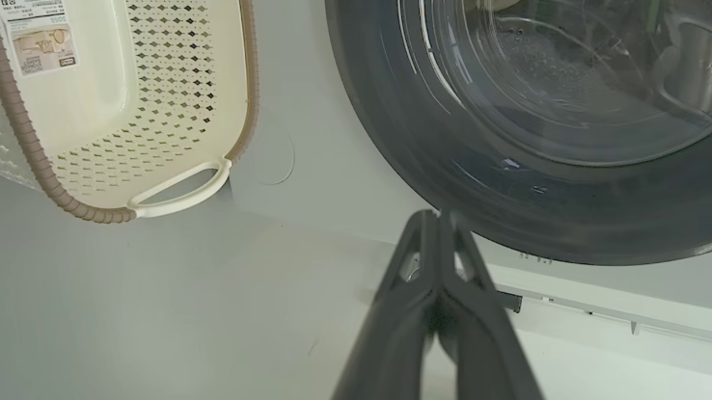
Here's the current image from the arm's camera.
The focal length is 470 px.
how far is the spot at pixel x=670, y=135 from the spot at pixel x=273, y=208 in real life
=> About 44.8cm.
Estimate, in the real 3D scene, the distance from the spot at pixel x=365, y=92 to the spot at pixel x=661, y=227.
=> About 30.7cm.
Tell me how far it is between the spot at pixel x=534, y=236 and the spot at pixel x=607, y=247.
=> About 6.9cm.
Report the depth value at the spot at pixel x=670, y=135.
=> About 38.8cm.
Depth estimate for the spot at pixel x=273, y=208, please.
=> About 60.3cm.
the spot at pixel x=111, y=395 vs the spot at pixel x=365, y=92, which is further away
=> The spot at pixel x=111, y=395.
